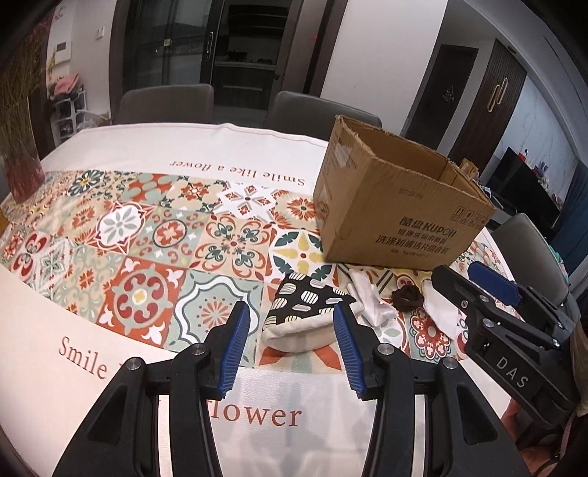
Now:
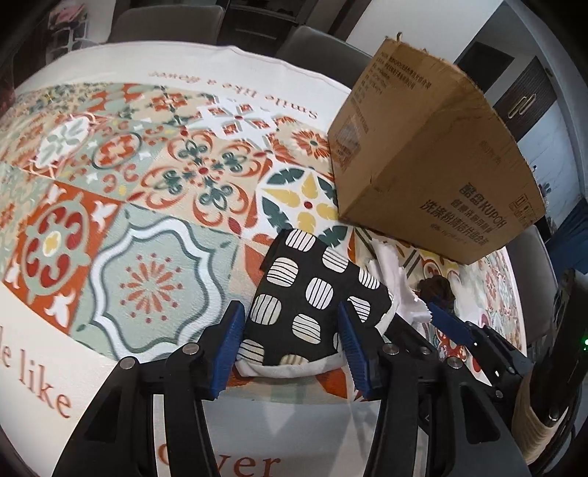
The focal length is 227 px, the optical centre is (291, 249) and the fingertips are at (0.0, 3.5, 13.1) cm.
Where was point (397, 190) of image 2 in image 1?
[354, 235]
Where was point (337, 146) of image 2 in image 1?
[320, 205]
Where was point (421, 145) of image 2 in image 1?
[358, 207]
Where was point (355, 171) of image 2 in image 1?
[329, 227]
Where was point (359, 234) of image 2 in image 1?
[341, 268]
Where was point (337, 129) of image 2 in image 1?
[318, 192]
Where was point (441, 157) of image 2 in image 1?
[374, 210]
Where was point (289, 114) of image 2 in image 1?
[283, 187]
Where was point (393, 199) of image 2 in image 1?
[354, 242]
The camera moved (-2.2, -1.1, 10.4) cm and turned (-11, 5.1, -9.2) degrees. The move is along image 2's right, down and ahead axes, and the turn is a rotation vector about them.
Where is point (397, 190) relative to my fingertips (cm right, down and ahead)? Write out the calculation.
Match in image 1: (354, 235)
Lens distortion: too large to triangulate
Depth by eye ≈ 14.8 cm
Right of the camera ≈ 7.7 cm
Down from the camera ≈ -4.3 cm
From the fingertips = (right, down, depth) - fingertips = (7.7, -4.3, 14.8) - (0.0, 3.5, 13.1) = (7.7, -7.8, 1.7) cm
Would the fingertips close on that exact spot? no
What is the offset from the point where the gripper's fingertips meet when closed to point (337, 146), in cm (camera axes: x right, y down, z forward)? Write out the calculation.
Match in image 1: (320, 205)
Lens distortion: too large to triangulate
Depth by eye ≈ 21.6 cm
Right of the camera ≈ 4.8 cm
Down from the camera ≈ -10.8 cm
From the fingertips = (right, down, depth) - fingertips = (4.8, -10.8, 21.6) - (0.0, 3.5, 13.1) = (4.8, -14.3, 8.5) cm
Would the fingertips close on that exact spot? no
